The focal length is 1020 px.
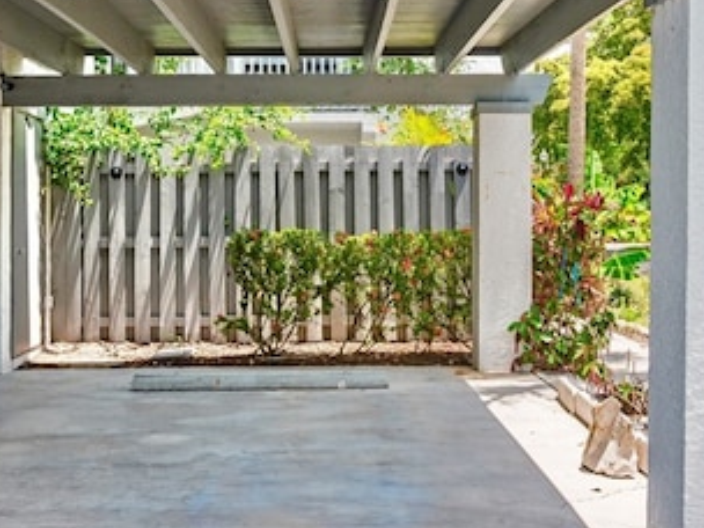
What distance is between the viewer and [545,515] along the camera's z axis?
4979mm

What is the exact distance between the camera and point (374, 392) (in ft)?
27.6

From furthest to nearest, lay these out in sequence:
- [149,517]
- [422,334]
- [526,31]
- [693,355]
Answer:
[422,334]
[526,31]
[149,517]
[693,355]

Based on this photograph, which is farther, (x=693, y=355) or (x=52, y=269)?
(x=52, y=269)

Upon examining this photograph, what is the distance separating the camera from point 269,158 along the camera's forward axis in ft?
35.8

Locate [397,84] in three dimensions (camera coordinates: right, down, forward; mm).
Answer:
(384, -1538, 8720)

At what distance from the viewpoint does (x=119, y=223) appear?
10.8 metres

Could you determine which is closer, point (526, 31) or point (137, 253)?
point (526, 31)

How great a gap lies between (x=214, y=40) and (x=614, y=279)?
13.9 ft

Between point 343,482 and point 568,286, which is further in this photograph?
point 568,286

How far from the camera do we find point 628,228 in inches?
380

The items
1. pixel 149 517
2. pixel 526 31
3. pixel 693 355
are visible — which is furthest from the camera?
pixel 526 31

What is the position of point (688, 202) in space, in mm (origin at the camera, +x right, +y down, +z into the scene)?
(1277, -234, 3892)

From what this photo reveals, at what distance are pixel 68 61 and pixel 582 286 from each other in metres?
4.99

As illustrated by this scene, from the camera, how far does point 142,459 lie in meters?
6.13

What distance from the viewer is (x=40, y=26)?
801cm

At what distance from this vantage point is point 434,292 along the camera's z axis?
1024cm

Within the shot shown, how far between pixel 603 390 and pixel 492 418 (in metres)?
1.01

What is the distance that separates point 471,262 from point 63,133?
14.4ft

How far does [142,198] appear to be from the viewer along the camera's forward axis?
10.8 m

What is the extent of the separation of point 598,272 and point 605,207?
2.11 ft

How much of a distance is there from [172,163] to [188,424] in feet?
14.2

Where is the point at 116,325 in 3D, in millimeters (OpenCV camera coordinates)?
(-2519, 655, 10914)
